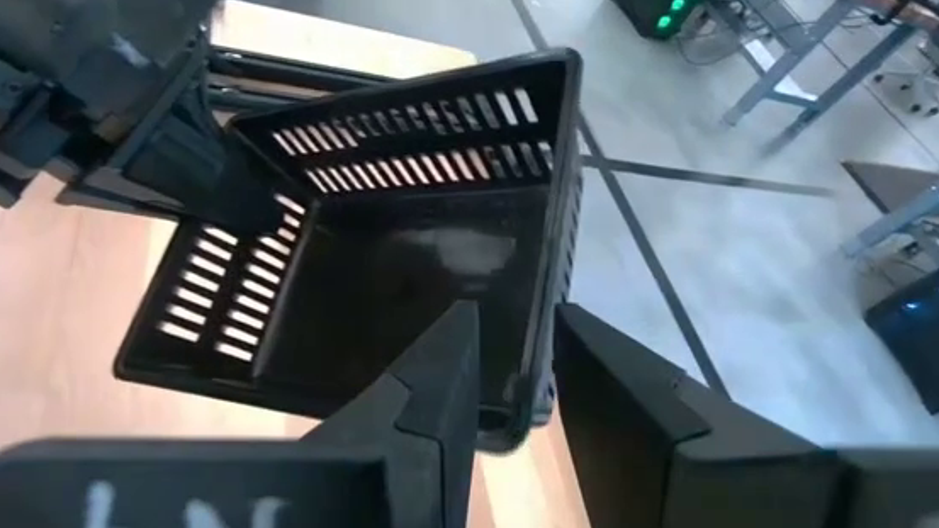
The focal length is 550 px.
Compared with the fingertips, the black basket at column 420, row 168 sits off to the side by 0.03m to the left.
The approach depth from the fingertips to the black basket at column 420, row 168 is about 0.16m.
